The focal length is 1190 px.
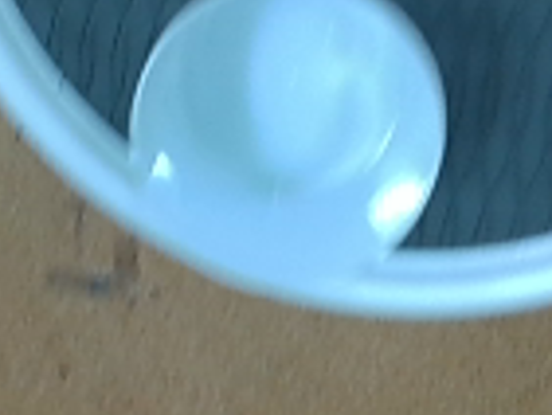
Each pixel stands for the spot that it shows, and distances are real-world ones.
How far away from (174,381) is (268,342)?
0.051 m

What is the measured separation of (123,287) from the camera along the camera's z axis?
572 millimetres

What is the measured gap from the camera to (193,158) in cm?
32.7

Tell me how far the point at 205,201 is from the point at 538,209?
0.105m

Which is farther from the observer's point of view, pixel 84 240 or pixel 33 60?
pixel 84 240

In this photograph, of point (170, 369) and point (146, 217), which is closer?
point (146, 217)

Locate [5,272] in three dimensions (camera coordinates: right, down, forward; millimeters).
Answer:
(-130, 31, 571)

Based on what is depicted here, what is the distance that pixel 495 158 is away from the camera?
1.186ft

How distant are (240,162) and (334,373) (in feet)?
0.867

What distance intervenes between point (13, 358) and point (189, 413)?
0.090 metres

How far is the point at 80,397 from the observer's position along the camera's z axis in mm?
591

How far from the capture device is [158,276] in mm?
569

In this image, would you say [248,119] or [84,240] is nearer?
[248,119]

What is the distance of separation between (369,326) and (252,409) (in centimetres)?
7.2

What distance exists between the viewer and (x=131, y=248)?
565 mm

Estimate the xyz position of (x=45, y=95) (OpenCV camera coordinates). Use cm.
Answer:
(-6.9, -3.3, 35.3)

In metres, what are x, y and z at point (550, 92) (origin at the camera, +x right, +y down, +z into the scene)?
(0.080, -0.034, 0.355)

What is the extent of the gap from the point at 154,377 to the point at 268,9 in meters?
0.330

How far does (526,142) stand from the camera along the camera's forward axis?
1.181 feet

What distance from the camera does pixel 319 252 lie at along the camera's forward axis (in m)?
0.296

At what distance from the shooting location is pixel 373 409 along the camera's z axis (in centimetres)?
58.8
